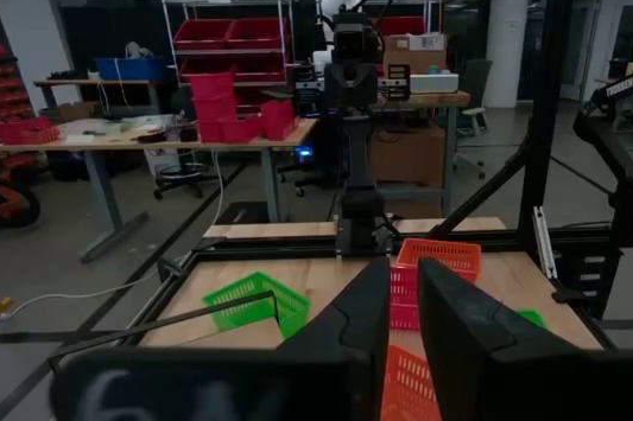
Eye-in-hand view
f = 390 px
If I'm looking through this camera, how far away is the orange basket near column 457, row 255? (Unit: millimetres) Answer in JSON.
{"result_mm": 787}

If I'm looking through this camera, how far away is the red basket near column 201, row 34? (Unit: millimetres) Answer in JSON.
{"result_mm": 3707}

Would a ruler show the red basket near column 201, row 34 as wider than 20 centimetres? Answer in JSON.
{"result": true}

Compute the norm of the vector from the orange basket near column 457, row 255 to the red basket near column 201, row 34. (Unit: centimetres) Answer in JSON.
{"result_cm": 389.9}

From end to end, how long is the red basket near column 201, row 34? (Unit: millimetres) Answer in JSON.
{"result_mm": 480}

